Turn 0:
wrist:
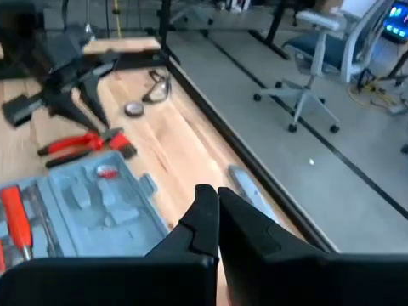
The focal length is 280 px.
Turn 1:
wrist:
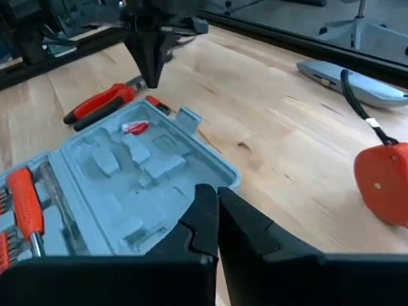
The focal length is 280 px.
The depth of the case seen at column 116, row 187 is 0.3 metres.
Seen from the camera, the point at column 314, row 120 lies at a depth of 0.3 metres.
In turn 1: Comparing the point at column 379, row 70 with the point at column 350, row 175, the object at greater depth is the point at column 379, row 70.
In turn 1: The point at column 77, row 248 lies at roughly 0.2 metres from the camera.
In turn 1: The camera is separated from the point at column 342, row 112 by 0.3 metres.
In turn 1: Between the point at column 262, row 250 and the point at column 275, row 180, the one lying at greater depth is the point at column 275, row 180.
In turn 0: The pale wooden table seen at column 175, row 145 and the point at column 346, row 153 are 1.8 metres apart.
